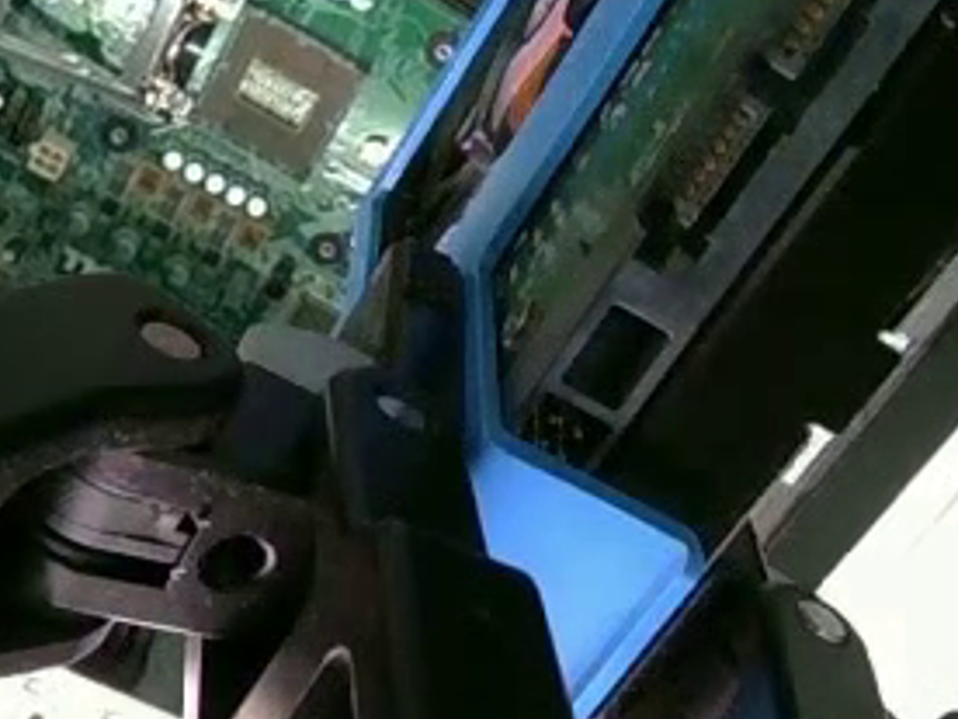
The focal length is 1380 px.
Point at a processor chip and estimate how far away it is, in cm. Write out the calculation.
Position in the image: (279, 88)
Edge pixels: (220, 65), (338, 124)
Span in the image = sqrt((338 - 220)^2 + (124 - 65)^2) = 132 px
Actual span: about 4.0 cm
Distance = focal length * actual span / span in the image = 1380 * 4.0 / 132 = 41.8 cm
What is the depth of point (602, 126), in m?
0.145
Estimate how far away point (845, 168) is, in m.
0.122
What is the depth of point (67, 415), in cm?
9.9
